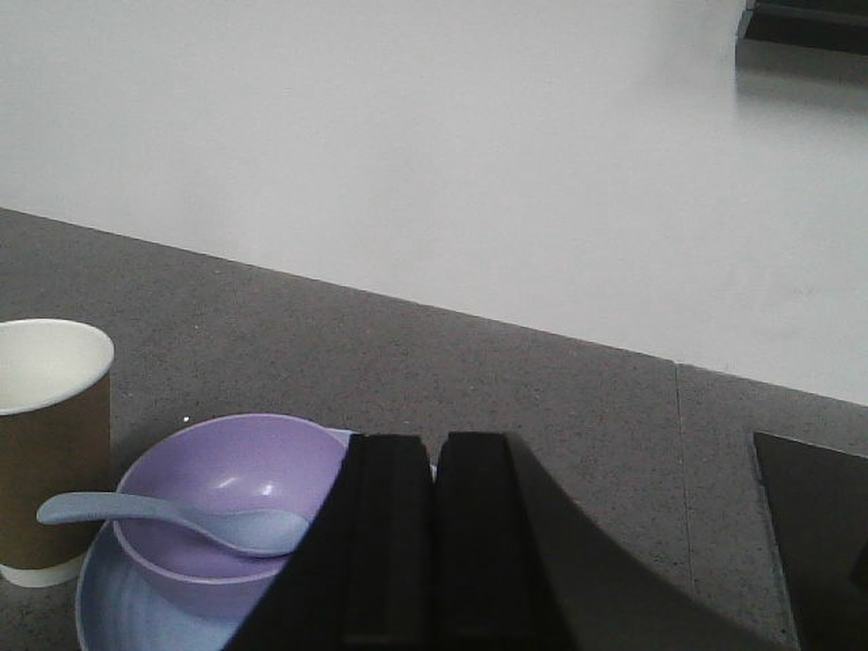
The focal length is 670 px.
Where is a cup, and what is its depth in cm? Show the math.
Pixel: (56, 360)
Opposite edges: (56, 320), (56, 583)
Size in pixels = 583 - 320 = 263 px
Real size ≈ 14.6 cm
Depth = focal length · real size / size in pixels = 670 · 14.6 / 263 = 37.2 cm
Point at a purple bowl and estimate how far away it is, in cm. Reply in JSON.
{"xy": [248, 460], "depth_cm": 42.9}
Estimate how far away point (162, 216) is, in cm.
79.5
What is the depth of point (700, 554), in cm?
45.1
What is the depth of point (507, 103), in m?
0.632
